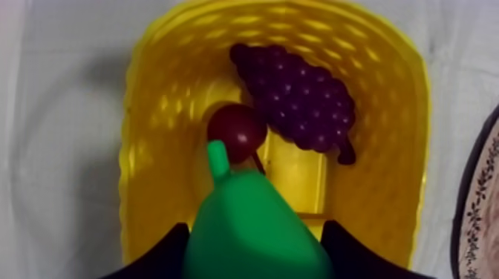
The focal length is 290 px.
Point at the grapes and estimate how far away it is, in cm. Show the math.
Location: (297, 96)
Edge pixels: (278, 133), (312, 66)
Size in the image = √((312 - 278)² + (133 - 66)²) = 75 px
Physical size ≈ 6.3 cm
Depth = focal length × physical size / size in the image = 290 × 6.3 / 75 = 24.4 cm
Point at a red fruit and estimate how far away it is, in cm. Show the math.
Location: (236, 132)
Edge pixels: (217, 110), (255, 150)
Size in the image = √((255 - 217)² + (150 - 110)²) = 55 px
Physical size ≈ 4.5 cm
Depth = focal length × physical size / size in the image = 290 × 4.5 / 55 = 23.7 cm
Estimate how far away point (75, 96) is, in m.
0.28
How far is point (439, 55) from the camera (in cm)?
26.1
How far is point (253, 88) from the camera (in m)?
0.23
